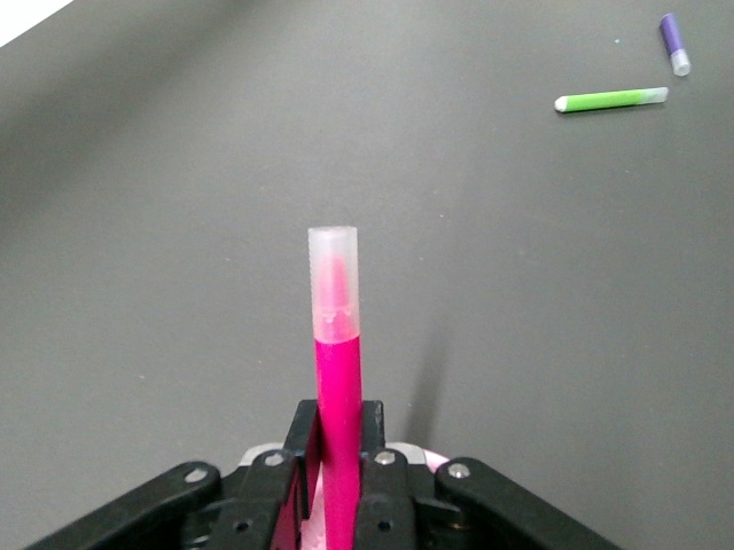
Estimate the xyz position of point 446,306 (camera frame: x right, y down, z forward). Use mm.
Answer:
(56, 19, 325)

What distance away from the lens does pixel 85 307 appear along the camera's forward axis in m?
0.31

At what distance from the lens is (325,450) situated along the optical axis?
0.14m

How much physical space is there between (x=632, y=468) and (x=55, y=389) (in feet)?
1.17

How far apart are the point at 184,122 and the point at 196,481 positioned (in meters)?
0.41

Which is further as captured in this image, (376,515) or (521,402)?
(521,402)

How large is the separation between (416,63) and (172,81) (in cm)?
27.0

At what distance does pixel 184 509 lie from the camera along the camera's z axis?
0.10 m

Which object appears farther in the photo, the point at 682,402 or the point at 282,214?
the point at 282,214

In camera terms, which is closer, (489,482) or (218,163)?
(489,482)

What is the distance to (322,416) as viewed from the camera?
14.5 centimetres

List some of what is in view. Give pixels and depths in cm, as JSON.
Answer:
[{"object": "slim magenta-pink marker pen", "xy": [335, 378], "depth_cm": 14.0}]

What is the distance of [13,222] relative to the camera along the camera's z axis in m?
0.35

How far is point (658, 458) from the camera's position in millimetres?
269

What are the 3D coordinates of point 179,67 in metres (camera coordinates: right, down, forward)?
(-0.209, -0.234, 0.483)

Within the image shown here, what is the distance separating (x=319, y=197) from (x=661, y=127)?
14.58 inches

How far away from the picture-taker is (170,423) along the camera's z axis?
26.7 cm

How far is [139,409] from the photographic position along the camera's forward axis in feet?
0.89
